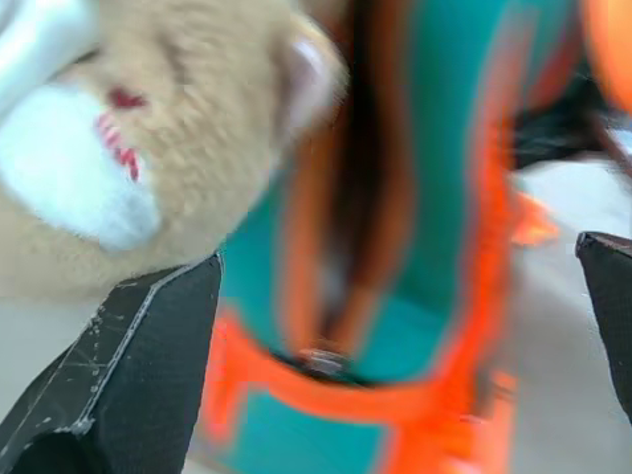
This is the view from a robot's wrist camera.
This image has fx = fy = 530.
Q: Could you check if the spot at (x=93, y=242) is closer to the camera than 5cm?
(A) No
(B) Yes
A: A
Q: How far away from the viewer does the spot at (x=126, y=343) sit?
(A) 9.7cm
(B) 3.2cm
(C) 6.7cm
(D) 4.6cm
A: C
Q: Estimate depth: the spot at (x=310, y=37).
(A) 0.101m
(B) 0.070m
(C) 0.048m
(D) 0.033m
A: A
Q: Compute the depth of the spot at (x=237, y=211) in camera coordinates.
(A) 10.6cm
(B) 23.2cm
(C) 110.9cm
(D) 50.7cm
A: A
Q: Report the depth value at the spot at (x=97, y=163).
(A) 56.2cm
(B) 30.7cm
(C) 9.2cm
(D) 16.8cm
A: C
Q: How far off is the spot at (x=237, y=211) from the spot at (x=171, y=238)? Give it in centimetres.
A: 1.4cm
